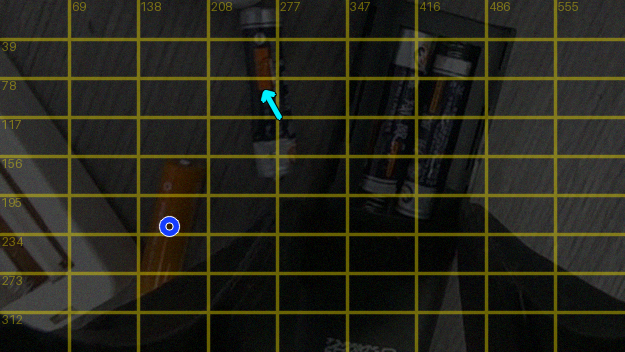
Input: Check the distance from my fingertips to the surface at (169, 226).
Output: 5.4 cm.
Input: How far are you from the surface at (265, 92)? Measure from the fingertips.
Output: 4.4 cm.
